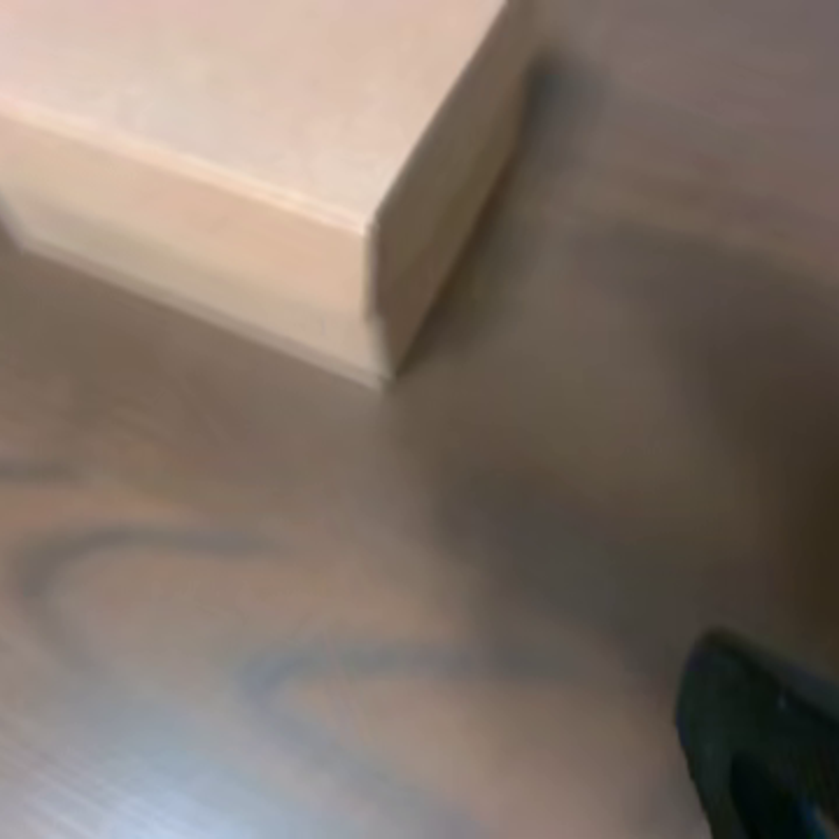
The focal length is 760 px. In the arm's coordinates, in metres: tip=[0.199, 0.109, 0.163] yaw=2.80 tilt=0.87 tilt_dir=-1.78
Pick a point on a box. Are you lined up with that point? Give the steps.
Box: pixel (236, 150)
Spot straight below the gripper: (398, 739)
Error right in the picture ≈ -0.034 m
Error up in the picture ≈ 0.156 m
Picture right, in the arm's axes = (cos(yaw), sin(yaw)) = (cos(2.80), sin(2.80)) = (-0.942, 0.335)
Picture up, in the arm's axes = (-sin(yaw), cos(yaw)) = (-0.335, -0.942)
Move = error right · picture right + error up · picture up = -0.034 · (-0.942, 0.335) + 0.156 · (-0.335, -0.942) = (-0.020, -0.158) m
Goal = tip + move = (0.199, 0.109) + (-0.020, -0.158) = (0.179, -0.049) m
Length of the move = √((-0.020)² + (-0.158)²) = 0.159 m
Lined up (within 0.02 m)? 0.159 ≥ 0.02, so no
